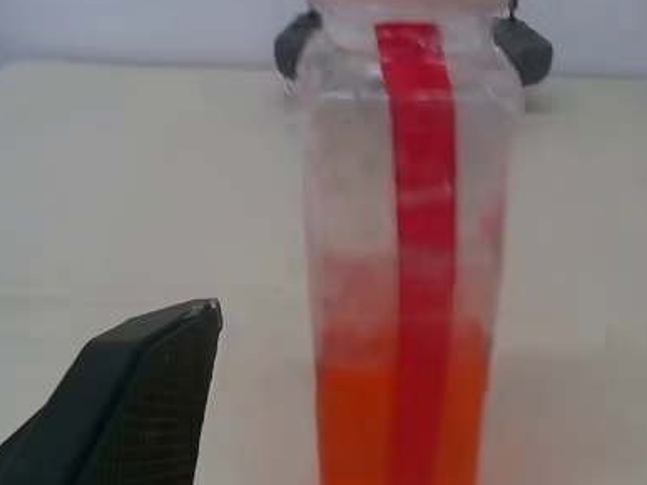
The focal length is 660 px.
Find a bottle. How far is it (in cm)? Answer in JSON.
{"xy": [408, 91], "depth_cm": 12.2}
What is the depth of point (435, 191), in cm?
13.1
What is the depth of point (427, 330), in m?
0.145
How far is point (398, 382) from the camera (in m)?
0.149
